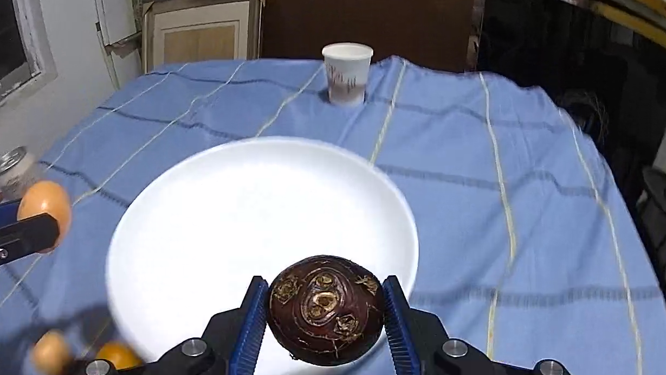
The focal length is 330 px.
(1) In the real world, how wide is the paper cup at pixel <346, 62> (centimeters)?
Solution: 5.9 centimeters
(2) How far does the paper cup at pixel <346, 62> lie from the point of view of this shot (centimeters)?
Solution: 43.5 centimeters
